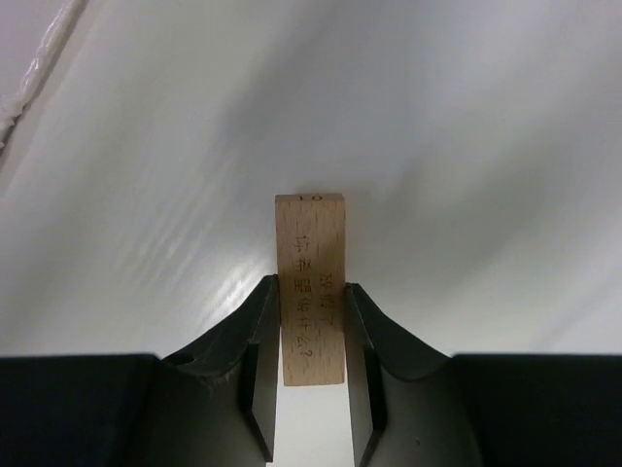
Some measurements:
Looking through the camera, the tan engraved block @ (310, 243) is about 13.3 centimetres away.
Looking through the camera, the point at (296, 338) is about 14.4 centimetres away.
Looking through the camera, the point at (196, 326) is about 16.7 centimetres away.
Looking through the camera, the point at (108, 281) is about 16.1 centimetres away.
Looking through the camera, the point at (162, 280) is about 16.1 centimetres away.
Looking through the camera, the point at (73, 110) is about 13.9 centimetres away.
